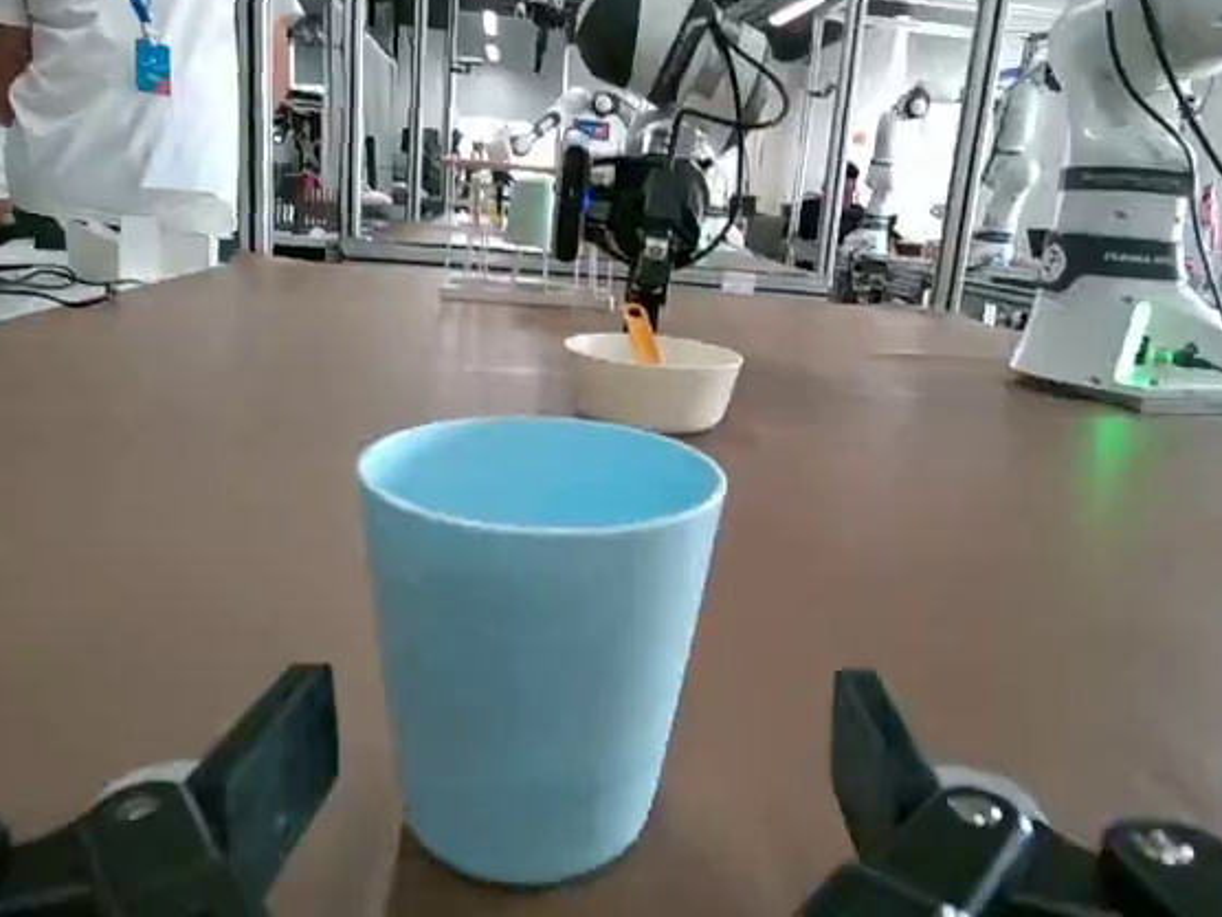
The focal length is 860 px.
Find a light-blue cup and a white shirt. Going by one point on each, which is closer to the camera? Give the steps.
Light-blue cup: pixel (539, 548), depth ≈ 14.8 cm
White shirt: pixel (100, 148), depth ≈ 149.1 cm
Comparison: 14.8 < 149.1
Closer: light-blue cup
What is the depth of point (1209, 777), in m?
0.235
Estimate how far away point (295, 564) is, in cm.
31.5
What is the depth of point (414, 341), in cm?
77.8
